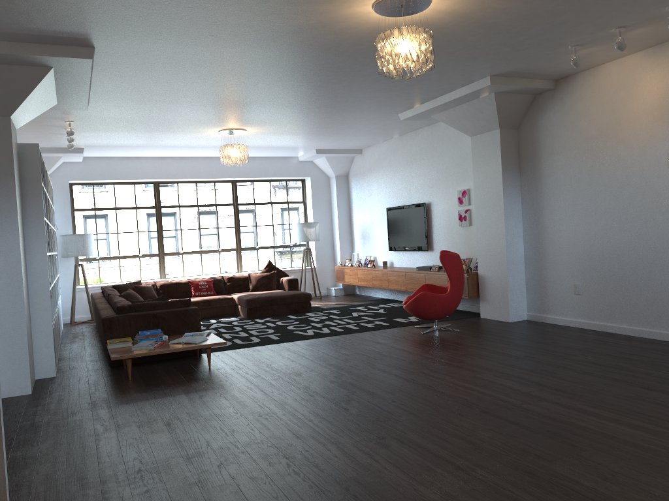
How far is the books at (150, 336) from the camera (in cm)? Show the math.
Edge pixels: (135, 336), (163, 335)
Physical size ≈ 30.0 cm
Size in pixels = √((163 − 135)² + (336 − 335)²) = 28 px
Focal length ≈ 580 px
Depth = focal length × physical size ÷ size in pixels = 580 × 30.0 ÷ 28 = 621.4 cm
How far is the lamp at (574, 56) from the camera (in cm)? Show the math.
Edge pixels: (575, 45), (575, 68)
Physical size ≈ 22.8 cm
Size in pixels = 68 − 45 = 23 px
Depth = focal length × physical size ÷ size in pixels = 580 × 22.8 ÷ 23 = 575.0 cm
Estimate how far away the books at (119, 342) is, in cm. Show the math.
Edge pixels: (107, 344), (132, 341)
Physical size ≈ 26.7 cm
Size in pixels = √((132 − 107)² + (344 − 341)²) = 25 px
Depth = focal length × physical size ÷ size in pixels = 580 × 26.7 ÷ 25 = 619.4 cm
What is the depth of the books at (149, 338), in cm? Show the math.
Edge pixels: (134, 339), (167, 335)
Physical size ≈ 36.3 cm
Size in pixels = √((167 − 134)² + (339 − 335)²) = 33 px
Depth = focal length × physical size ÷ size in pixels = 580 × 36.3 ÷ 33 = 638.0 cm
